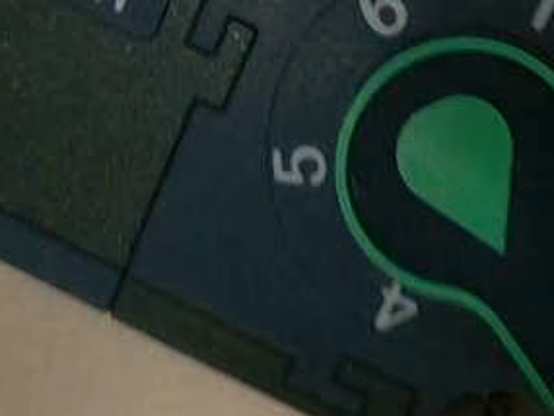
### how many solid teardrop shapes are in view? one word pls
One

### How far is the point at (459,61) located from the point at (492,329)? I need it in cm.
5.3

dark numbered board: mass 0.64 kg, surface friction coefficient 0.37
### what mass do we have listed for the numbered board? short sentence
The board's mass is listed as 0.64 kg.

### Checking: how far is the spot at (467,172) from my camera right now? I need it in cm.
12.8

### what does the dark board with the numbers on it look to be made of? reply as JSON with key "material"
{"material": "cardboard"}

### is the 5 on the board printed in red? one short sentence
No, the 5 is a pale grey-white.

